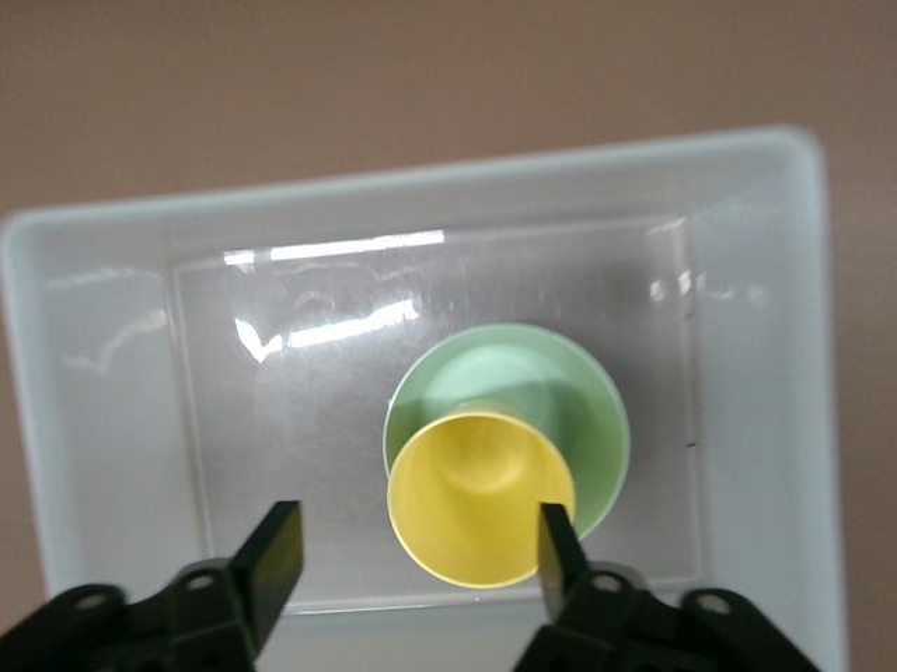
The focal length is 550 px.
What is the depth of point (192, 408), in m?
0.320
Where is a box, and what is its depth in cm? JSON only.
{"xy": [86, 420], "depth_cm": 24.9}
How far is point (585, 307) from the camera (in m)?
0.307
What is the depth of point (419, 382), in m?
0.297
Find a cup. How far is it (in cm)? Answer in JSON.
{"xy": [480, 496], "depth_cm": 29.8}
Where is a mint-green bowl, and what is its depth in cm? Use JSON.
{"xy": [583, 406], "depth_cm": 29.2}
